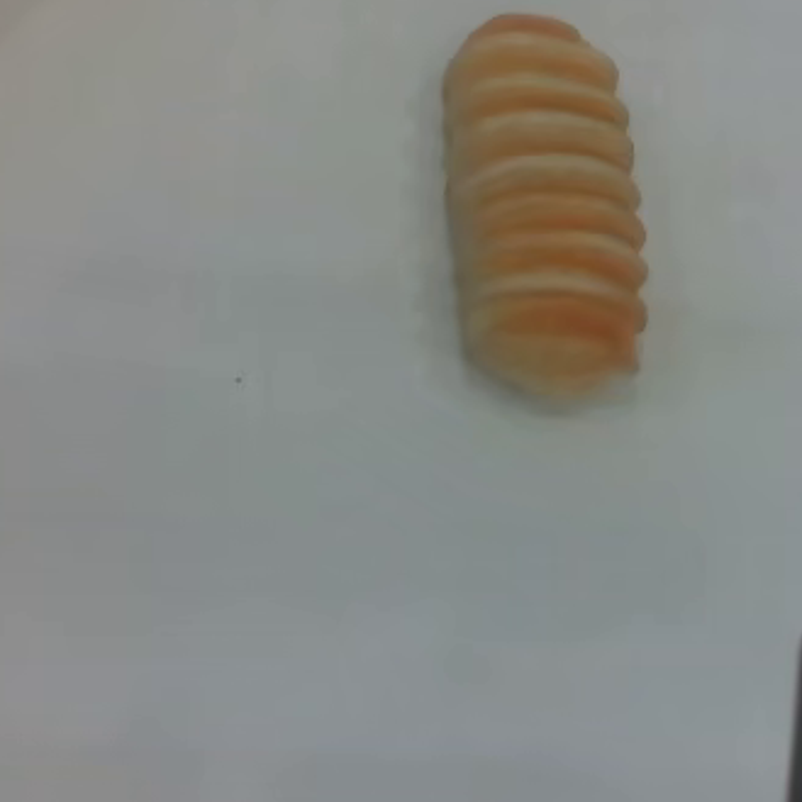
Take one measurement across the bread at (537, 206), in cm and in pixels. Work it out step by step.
Real size ≈ 6.1 cm
Edge pixels: (451, 216), (638, 195)
Size in the image = √((638 − 451)² + (216 − 195)²) = 188 px
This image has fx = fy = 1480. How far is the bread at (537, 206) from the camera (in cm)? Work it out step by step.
Distance = focal length × real size ÷ size in the image = 1480 × 6.1 ÷ 188 = 48.0 cm
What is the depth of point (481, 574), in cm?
44.4
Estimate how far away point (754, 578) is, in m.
0.448
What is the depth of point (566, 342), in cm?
44.4
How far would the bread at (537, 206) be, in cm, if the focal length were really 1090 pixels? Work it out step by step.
Distance = focal length × real size ÷ size in the image = 1090 × 6.1 ÷ 188 = 35.4 cm
